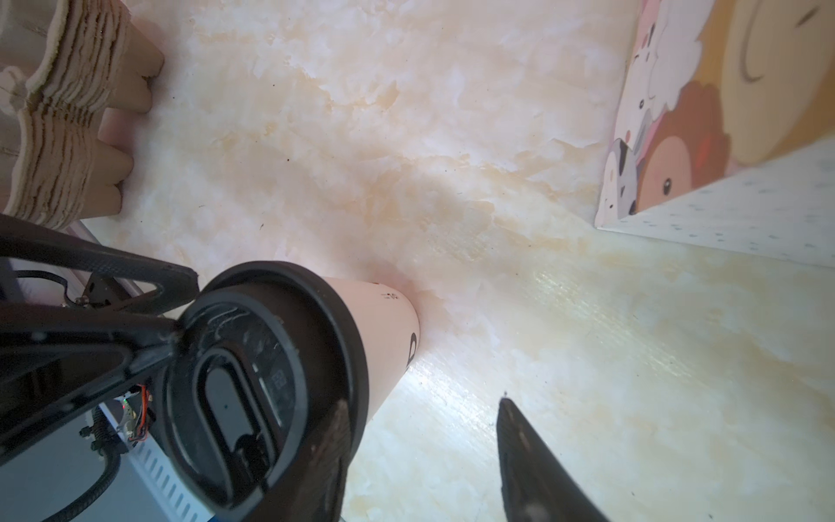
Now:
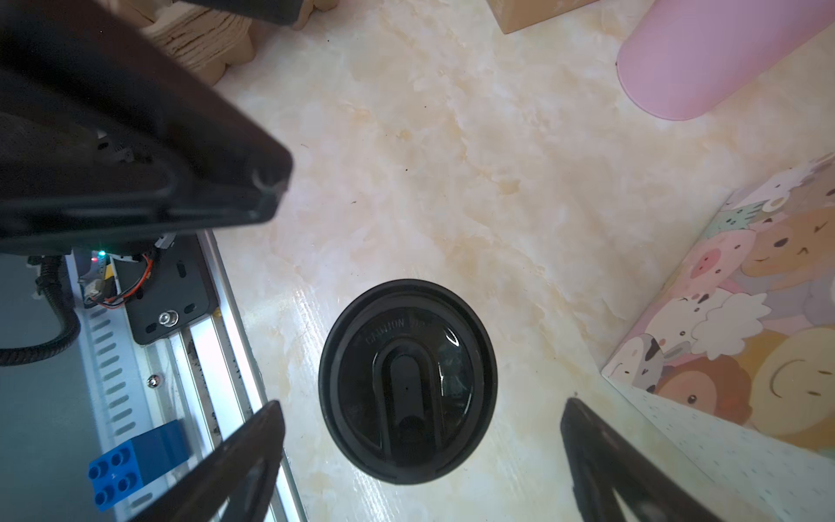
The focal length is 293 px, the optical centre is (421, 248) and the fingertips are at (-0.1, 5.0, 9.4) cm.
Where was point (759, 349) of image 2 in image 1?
[716, 35]
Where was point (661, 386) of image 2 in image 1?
[639, 195]
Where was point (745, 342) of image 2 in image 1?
[701, 41]
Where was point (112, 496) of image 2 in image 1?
out of view
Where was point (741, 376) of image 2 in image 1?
[707, 97]
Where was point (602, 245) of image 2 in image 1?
[521, 77]
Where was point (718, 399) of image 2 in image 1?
[692, 160]
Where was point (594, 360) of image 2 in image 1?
[581, 217]
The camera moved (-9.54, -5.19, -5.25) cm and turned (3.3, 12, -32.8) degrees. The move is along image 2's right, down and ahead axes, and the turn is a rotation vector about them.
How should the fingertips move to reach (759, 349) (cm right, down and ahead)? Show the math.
In image 1: (716, 35)
Lens distortion: small, but non-square pixels can throw off triangulation
Estimated depth ~ 15.0 cm
Right of the camera ~ 17.3 cm
Down from the camera ~ 4.9 cm
From the fingertips = (right, down, depth) - fingertips = (17.3, 4.9, 15.0) - (-0.1, 5.0, 9.4) = (17.4, -0.1, 5.6) cm
Between the fingers? no
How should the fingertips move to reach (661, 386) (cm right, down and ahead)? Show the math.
In image 1: (639, 195)
Lens distortion: small
With the camera's turn undone = (639, 195) rotated by (-3.3, -12, 32.8) degrees = (549, 312)
Parallax in x = 549 - 661 = -112 px
Pixels from centre = 549 - 421 = 128 px
Depth = (focal length * move right - pixels from centre * move ahead) / parallax = (293 * (-9.54) - 128 * (-5.25)) / (-112) = (-2795.22 - (-672)) / (-112) = -2123.22 / (-112) = 19.0 cm
Right of the camera ~ 15.6 cm
Down from the camera ~ 8.4 cm
From the fingertips = (right, down, depth) - fingertips = (15.6, 8.4, 19.0) - (-0.1, 5.0, 9.4) = (15.7, 3.4, 9.6) cm
Between the fingers? no
